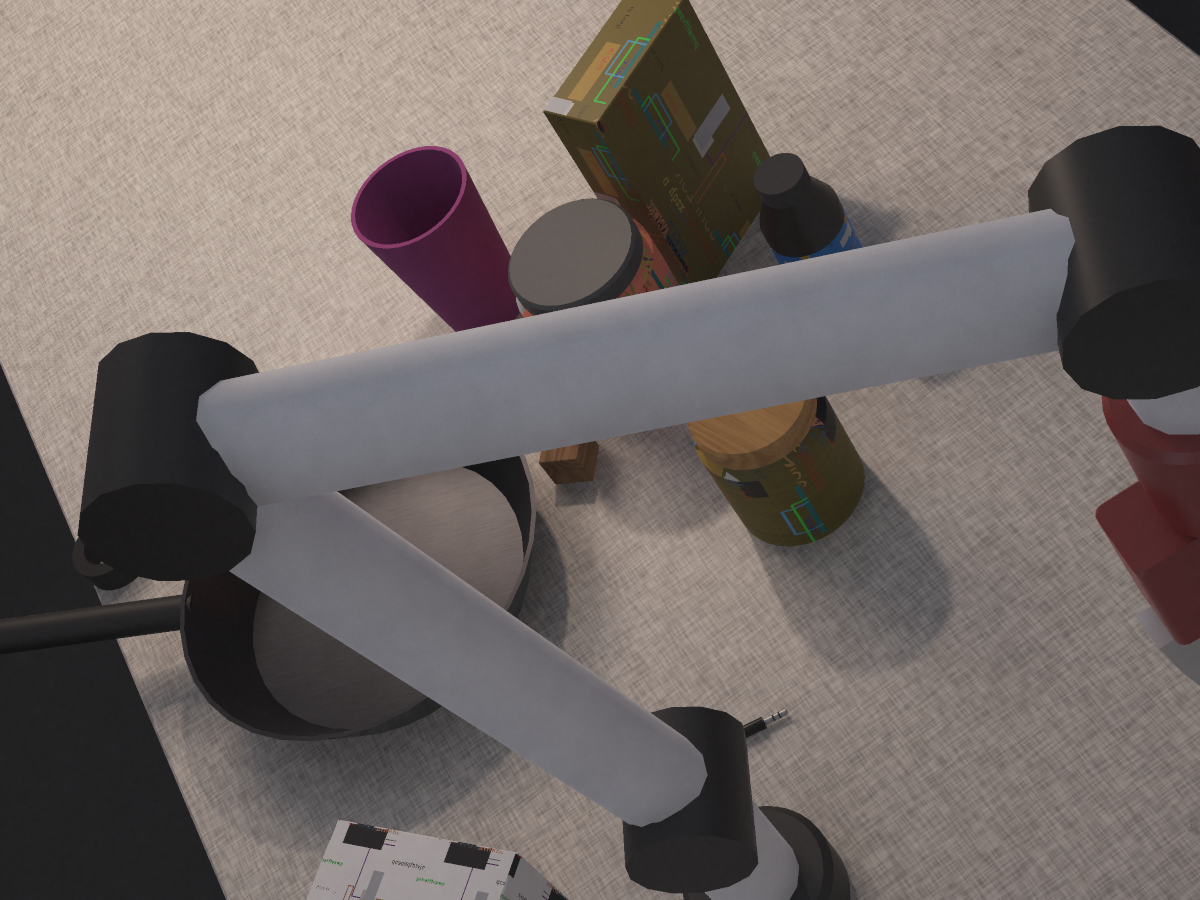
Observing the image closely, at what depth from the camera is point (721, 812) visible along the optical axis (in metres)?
0.942

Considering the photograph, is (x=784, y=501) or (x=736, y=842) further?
(x=784, y=501)

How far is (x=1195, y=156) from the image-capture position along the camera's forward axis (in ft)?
2.222

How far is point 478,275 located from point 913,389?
0.291m

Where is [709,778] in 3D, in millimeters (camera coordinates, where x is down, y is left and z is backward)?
(148, -49, -949)

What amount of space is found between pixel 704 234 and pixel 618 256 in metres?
0.118

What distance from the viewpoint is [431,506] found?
1.307 metres

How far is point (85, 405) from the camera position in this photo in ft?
4.909

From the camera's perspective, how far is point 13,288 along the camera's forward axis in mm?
1604

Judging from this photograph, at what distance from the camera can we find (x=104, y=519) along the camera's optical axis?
715 millimetres

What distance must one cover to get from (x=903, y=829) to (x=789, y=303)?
0.463 meters

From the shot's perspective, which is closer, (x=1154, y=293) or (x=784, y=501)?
(x=1154, y=293)

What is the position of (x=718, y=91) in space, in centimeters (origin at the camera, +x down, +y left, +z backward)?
(-21.6, -7.2, -126.7)

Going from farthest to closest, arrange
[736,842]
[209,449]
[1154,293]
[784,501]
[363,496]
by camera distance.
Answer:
[363,496], [784,501], [736,842], [209,449], [1154,293]

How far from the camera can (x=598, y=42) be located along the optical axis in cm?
122.6

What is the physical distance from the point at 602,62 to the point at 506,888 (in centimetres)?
47.7

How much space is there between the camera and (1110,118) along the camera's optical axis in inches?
49.75
